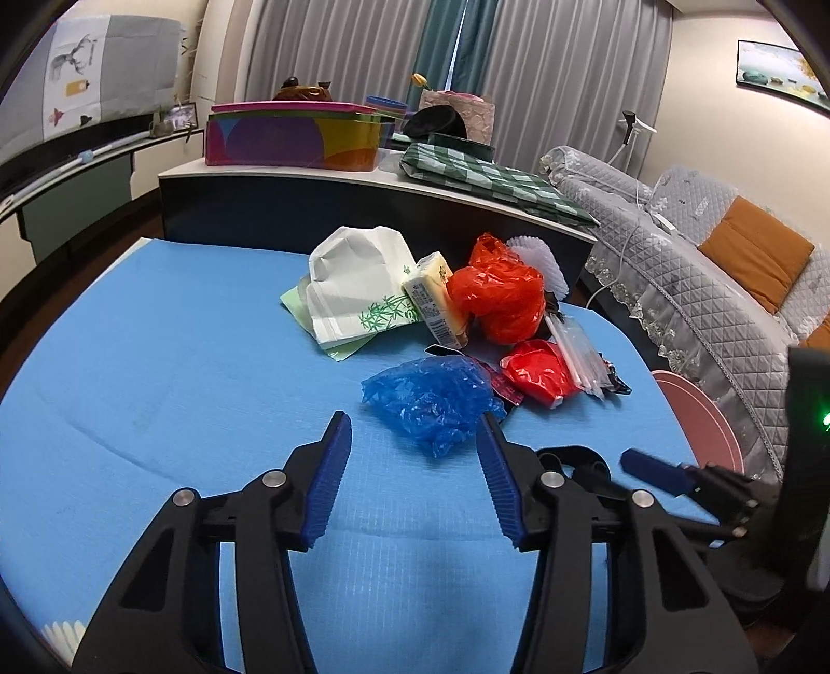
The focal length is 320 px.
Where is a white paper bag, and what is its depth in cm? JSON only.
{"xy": [356, 296], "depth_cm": 24.8}
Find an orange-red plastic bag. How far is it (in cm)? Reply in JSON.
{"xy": [497, 289], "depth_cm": 24.0}
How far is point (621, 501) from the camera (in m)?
0.065
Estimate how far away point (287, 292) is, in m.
0.300
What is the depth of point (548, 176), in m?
1.531
